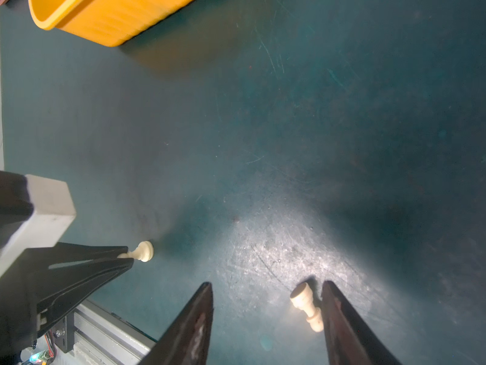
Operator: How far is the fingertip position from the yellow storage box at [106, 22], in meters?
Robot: 0.276
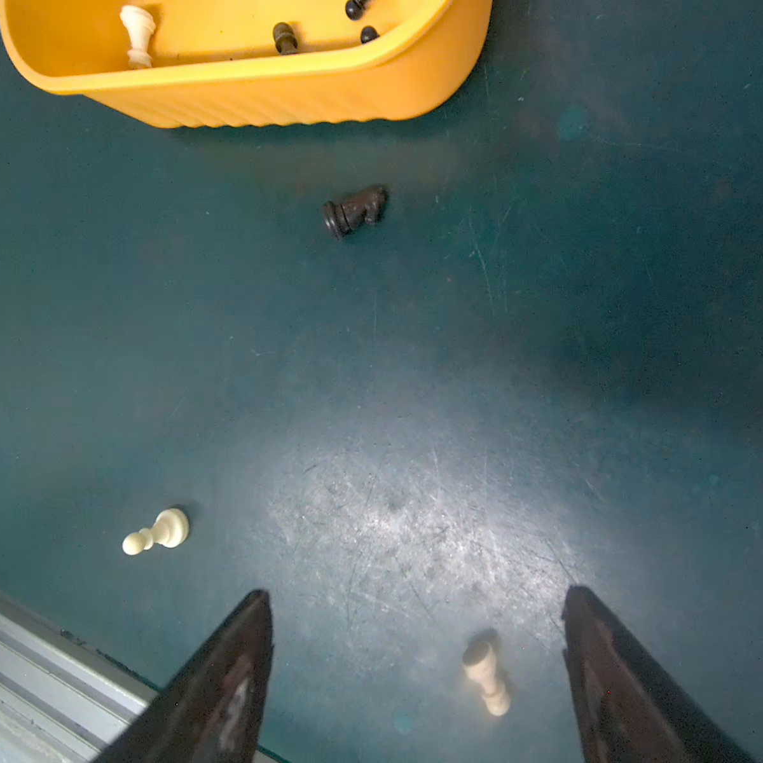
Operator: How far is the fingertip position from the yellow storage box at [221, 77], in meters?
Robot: 0.195
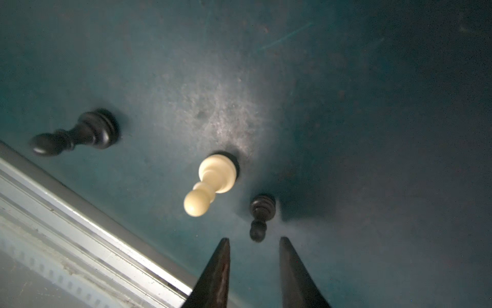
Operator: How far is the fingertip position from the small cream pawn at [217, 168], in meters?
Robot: 0.046
